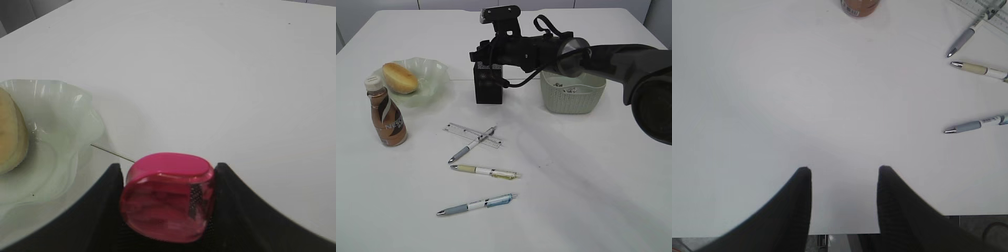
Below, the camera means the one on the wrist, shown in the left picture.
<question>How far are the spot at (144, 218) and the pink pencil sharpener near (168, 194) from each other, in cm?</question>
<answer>Approx. 1.5cm.</answer>
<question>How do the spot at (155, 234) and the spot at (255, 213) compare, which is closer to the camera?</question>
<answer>The spot at (255, 213).</answer>
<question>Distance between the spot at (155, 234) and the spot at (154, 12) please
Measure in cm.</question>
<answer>Approx. 62.5cm.</answer>
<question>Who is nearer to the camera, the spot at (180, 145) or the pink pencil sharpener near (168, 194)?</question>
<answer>The pink pencil sharpener near (168, 194).</answer>
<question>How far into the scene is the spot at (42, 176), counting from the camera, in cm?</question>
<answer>Approx. 30.7cm.</answer>
